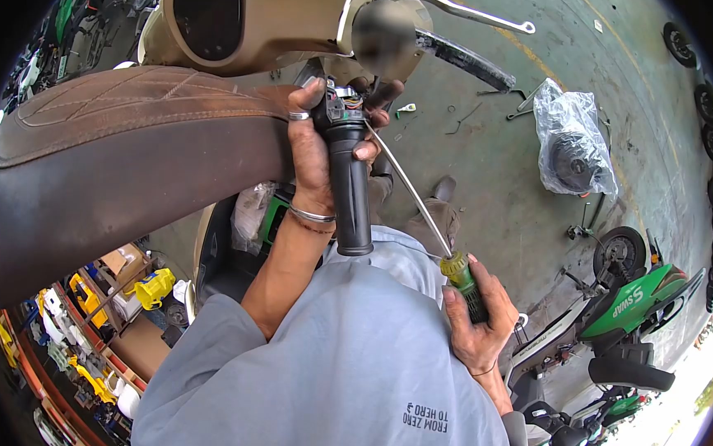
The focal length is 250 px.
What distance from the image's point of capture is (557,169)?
0.983 meters

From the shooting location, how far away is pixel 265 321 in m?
0.311

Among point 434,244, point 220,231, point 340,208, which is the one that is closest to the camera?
point 340,208

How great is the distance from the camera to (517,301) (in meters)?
1.459

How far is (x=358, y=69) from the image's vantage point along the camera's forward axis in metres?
0.646

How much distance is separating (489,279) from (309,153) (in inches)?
8.22

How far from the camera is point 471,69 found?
0.182m

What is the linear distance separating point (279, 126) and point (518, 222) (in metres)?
1.413

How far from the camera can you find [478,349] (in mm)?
222

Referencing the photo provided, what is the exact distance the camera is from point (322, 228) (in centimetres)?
26.3

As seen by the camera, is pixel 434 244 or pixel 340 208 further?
pixel 434 244

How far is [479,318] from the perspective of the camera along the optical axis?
0.782 feet

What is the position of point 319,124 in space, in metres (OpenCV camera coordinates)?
(-0.032, -0.086, 0.208)

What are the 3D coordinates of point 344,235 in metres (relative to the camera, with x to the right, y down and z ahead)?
(-0.011, 0.011, 0.228)

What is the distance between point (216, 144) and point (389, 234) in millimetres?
380

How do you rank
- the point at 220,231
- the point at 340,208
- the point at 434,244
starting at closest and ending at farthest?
the point at 340,208
the point at 434,244
the point at 220,231

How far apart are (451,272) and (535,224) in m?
1.387

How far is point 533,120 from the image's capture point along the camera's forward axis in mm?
969

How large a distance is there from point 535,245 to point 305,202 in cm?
156.9

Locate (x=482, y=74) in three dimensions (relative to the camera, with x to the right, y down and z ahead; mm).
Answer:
(114, -139, 181)

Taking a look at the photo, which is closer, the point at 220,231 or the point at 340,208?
the point at 340,208

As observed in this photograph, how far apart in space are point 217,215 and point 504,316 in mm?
800
